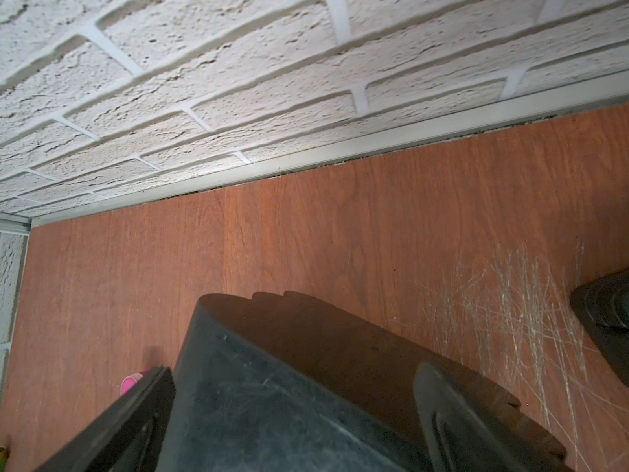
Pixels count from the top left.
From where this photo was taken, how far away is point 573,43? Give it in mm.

roughly 225 millimetres

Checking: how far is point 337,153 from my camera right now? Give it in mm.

roughly 327 millimetres

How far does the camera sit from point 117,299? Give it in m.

roughly 0.405 metres

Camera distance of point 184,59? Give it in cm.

roughly 20.8 centimetres

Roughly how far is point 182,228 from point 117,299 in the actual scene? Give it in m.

roughly 0.161 metres

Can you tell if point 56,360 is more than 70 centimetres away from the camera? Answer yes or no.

no

